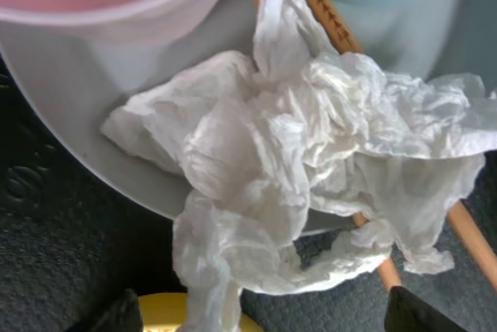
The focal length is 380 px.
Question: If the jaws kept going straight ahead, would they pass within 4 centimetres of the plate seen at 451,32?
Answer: no

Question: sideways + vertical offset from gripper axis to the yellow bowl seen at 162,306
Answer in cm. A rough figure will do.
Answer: 4 centimetres left, 3 centimetres down

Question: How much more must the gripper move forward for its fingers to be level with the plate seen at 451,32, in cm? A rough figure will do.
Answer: 9 centimetres

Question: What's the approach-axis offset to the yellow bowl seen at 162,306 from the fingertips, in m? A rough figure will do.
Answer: 0.03 metres

